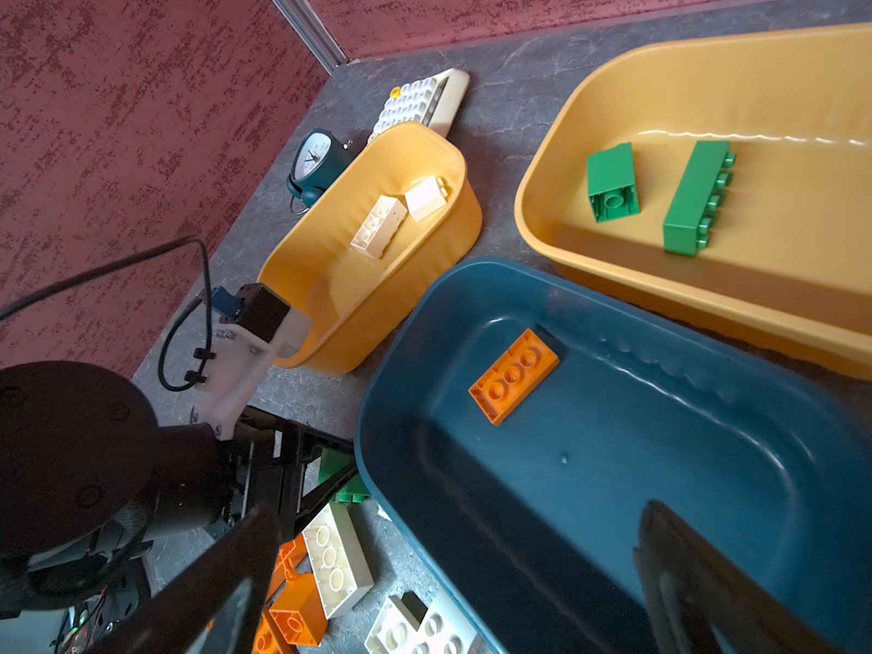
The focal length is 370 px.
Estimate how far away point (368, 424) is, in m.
0.256
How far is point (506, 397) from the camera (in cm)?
26.6
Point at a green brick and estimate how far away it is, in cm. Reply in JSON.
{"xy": [706, 180], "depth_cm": 23.1}
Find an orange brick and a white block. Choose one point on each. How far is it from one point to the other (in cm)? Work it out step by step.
Orange brick: pixel (528, 359), depth ≈ 26.8 cm
White block: pixel (335, 555), depth ≈ 27.2 cm
Offset across the image ≈ 19.7 cm
Depth offset = 27.2 - 26.8 = 0.4 cm
Distance = √(offset across the image² + depth offset²) = √(19.7² + 0.4²) = 19.7 cm
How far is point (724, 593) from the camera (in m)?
0.065
